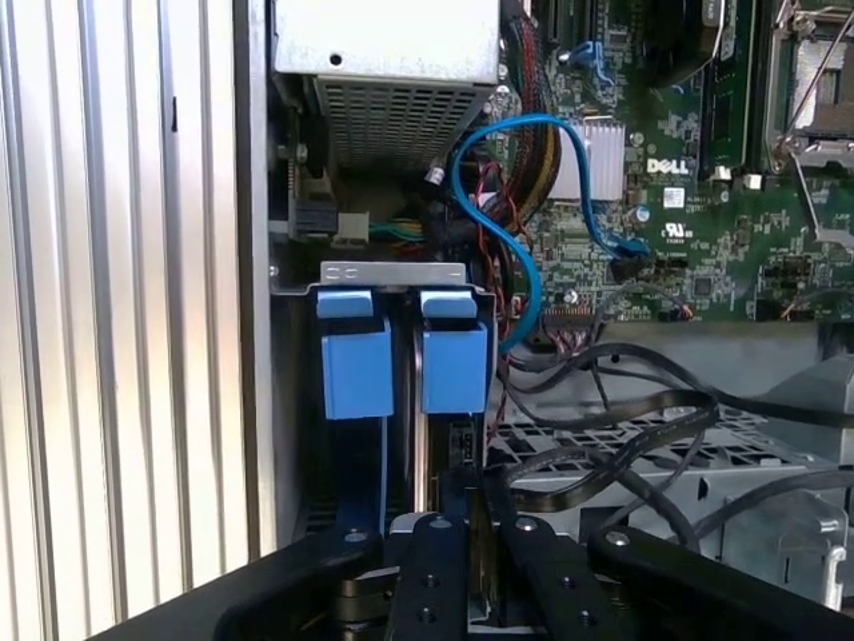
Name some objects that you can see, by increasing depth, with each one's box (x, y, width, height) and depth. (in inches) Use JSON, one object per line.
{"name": "silver heat sink", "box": [275, 0, 225, 172], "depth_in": 5.8}
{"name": "black cable", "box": [694, 470, 160, 70], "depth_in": 8.4}
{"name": "black cooling fan", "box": [645, 0, 82, 87], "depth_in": 9.8}
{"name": "ribbed metal panel", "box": [0, 0, 248, 641], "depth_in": 11.7}
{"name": "black cable", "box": [507, 354, 60, 20], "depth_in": 12.2}
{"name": "black cable", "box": [590, 282, 101, 60], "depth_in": 12.2}
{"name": "green motherboard", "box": [530, 0, 324, 322], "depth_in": 12.7}
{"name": "black cable", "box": [506, 385, 211, 46], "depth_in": 12.9}

